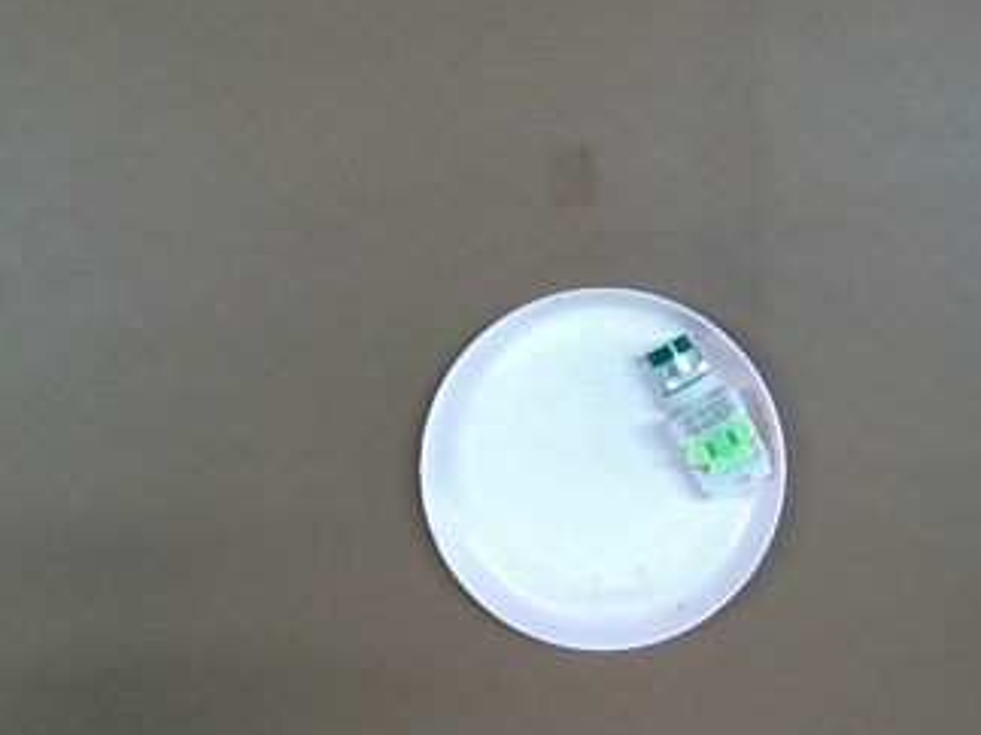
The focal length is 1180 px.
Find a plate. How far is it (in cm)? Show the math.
Position in the image: (572, 520)
Endpoints: (602, 290), (602, 648)
Span in the image = 648 - 290 = 358 px
Physical span ~ 18.3 cm
Depth = focal length * physical span / span in the image = 1180 * 18.3 / 358 = 60.3 cm
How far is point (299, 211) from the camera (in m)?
0.604
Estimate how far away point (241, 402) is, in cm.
61.0
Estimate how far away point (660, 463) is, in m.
0.603
